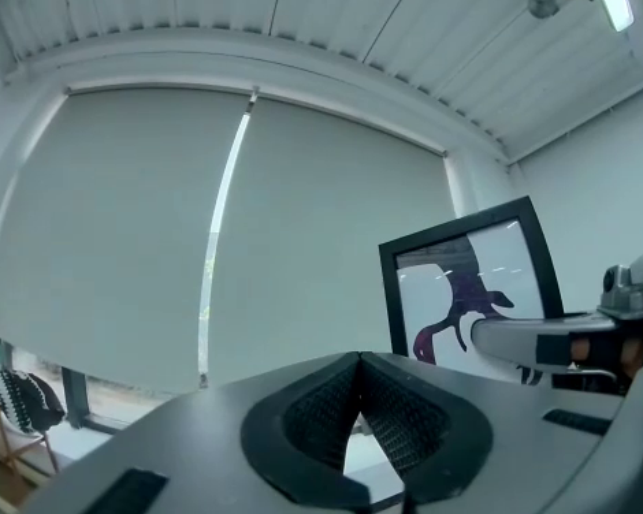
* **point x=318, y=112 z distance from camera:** 149.5 cm
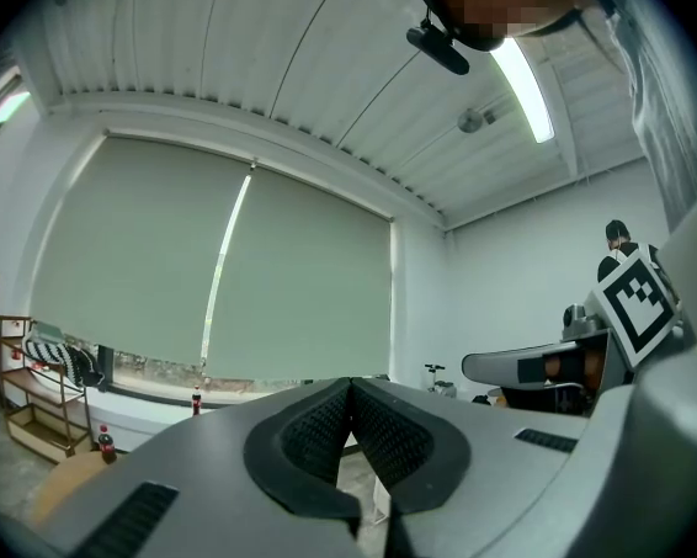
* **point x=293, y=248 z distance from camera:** 177.4 cm
